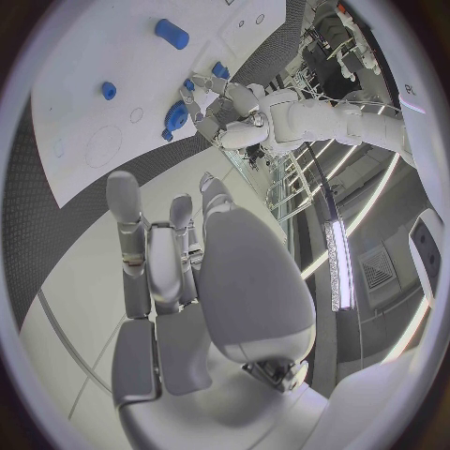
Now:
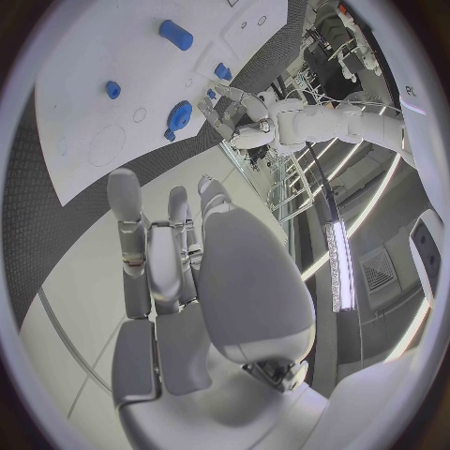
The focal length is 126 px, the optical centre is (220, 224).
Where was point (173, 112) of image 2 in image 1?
[171, 112]
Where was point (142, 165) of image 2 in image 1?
[140, 165]
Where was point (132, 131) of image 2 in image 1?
[129, 132]
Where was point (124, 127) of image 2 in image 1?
[121, 127]
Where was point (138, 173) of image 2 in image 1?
[136, 174]
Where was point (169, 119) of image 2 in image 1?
[166, 119]
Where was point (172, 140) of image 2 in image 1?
[169, 140]
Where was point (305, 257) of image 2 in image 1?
[304, 256]
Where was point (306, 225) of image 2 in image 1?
[305, 224]
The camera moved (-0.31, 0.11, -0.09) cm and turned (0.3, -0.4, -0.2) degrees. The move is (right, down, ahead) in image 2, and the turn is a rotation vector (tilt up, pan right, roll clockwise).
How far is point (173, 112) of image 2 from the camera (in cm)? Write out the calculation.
Same point in image 1: (171, 112)
Lens distortion: too large to triangulate
Depth by eye ≈ 20.6 cm
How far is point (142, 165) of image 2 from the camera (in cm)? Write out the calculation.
Same point in image 1: (140, 165)
Lens distortion: too large to triangulate
Depth by eye ≈ 26.7 cm
